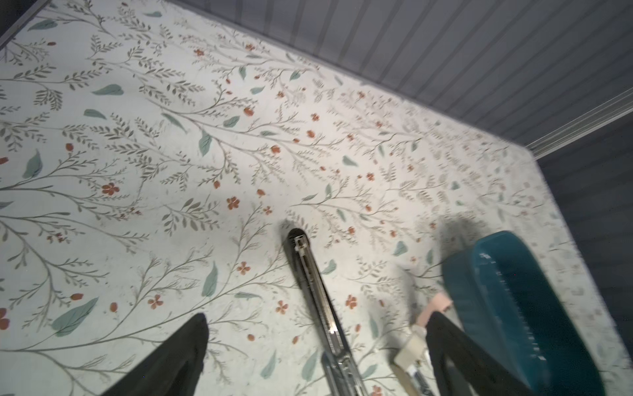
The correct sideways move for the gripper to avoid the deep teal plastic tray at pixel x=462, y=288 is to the left.
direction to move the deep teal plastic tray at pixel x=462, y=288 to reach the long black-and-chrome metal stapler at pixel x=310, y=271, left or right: left
